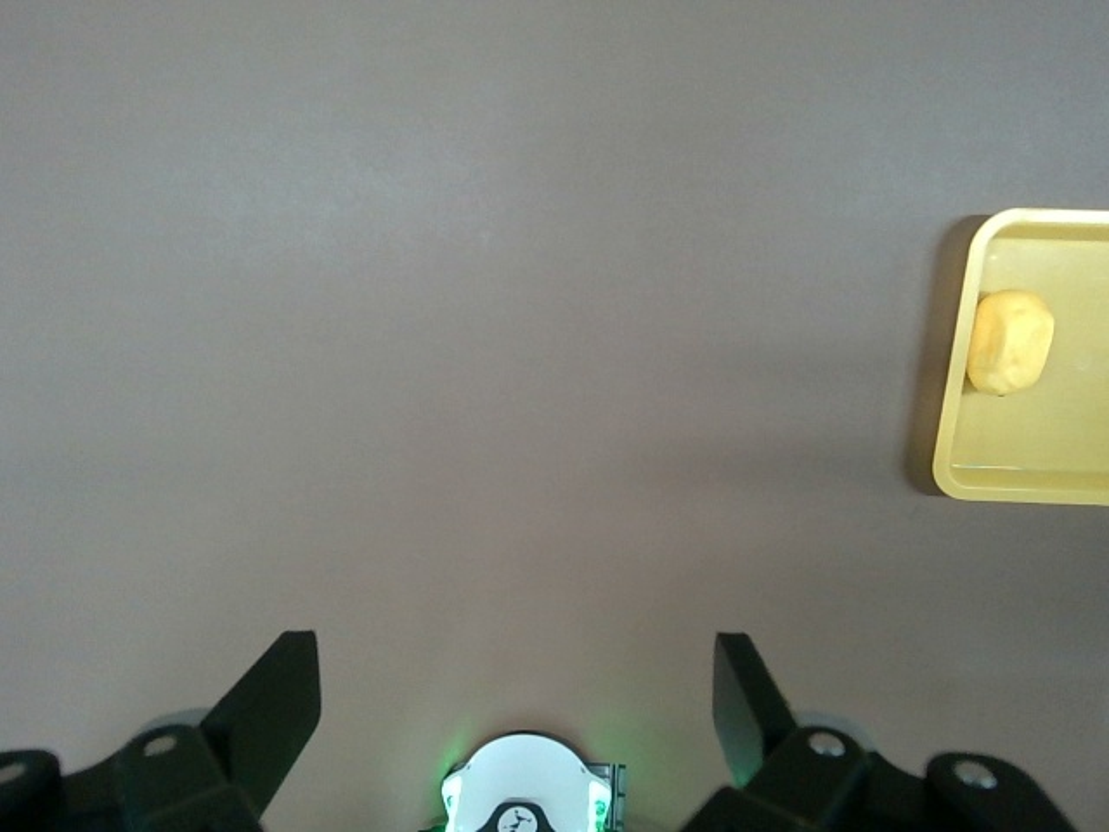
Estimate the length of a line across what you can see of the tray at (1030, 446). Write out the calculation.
Physical span ≈ 26.6 cm
Edge pixels: (1020, 208), (1020, 501)
Span in pixels = 501 - 208 = 293 px
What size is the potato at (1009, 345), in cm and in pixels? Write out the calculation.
Physical span ≈ 9.3 cm
Edge pixels: (1000, 394), (1021, 290)
Span in pixels = √((1021 - 1000)² + (394 - 290)²) = 106 px
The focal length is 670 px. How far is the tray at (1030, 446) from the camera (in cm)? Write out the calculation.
Depth = focal length · physical span / span in pixels = 670 · 26.6 / 293 = 60.8 cm
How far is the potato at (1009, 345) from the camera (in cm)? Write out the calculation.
Depth = focal length · physical span / span in pixels = 670 · 9.3 / 106 = 58.8 cm
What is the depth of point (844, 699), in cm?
69.9
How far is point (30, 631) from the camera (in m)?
0.731
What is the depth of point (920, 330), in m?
0.614
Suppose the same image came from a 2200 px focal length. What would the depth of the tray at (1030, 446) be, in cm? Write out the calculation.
Depth = focal length · physical span / span in pixels = 2200 · 26.6 / 293 = 199.7 cm
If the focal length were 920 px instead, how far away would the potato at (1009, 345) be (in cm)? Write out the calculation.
Depth = focal length · physical span / span in pixels = 920 · 9.3 / 106 = 80.7 cm
